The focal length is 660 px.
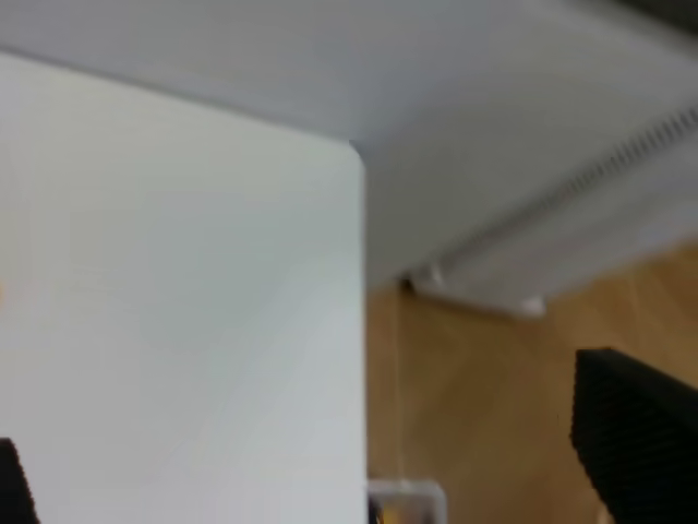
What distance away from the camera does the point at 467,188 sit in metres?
0.850

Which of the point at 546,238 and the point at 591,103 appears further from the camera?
the point at 546,238

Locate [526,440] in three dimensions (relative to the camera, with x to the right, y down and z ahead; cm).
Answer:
(42.5, 43.1, 162.6)

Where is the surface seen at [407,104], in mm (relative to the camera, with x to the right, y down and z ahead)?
(55, -157, 658)

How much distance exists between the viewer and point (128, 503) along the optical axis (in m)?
0.448

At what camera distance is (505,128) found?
2.358ft

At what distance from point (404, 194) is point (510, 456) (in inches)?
37.98

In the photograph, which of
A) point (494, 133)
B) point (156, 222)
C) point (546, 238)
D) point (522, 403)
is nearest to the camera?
point (156, 222)

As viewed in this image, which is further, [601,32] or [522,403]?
[522,403]

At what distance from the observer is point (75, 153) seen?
53.1cm

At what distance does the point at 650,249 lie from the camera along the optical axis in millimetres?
1252

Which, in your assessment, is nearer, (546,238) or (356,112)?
(356,112)

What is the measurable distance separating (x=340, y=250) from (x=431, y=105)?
0.589ft

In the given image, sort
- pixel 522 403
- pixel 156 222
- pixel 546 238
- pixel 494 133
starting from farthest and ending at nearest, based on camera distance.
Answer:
pixel 522 403 > pixel 546 238 > pixel 494 133 > pixel 156 222

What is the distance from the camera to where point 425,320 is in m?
1.623

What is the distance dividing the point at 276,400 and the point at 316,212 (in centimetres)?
18.1

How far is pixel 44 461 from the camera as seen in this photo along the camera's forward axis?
435 mm

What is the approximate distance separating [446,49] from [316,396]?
320 mm

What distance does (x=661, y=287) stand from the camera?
6.906 ft

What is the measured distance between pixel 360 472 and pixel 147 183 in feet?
0.954

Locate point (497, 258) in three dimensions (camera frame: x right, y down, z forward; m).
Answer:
(0.286, -0.009, 1.295)

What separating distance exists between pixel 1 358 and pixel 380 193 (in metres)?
0.501

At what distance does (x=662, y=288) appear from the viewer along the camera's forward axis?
6.908 feet
